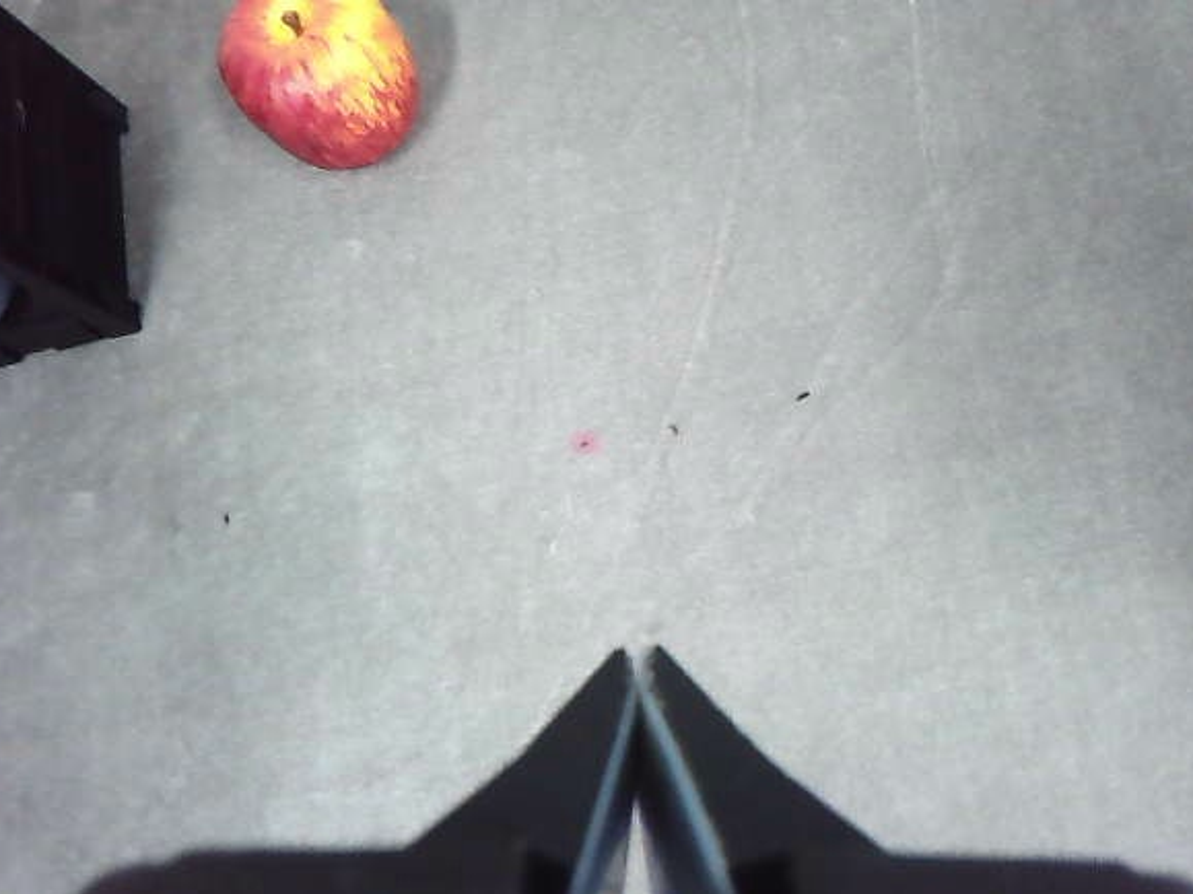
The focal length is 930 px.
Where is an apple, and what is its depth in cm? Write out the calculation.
Position in the image: (322, 77)
Edge pixels: (225, 84), (417, 84)
Apparent span = 417 - 225 = 192 px
True span ≈ 7.4 cm
Depth = focal length * true span / apparent span = 930 * 7.4 / 192 = 35.8 cm
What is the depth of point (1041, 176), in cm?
36.3
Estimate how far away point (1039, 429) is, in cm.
34.5
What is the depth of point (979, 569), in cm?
34.0
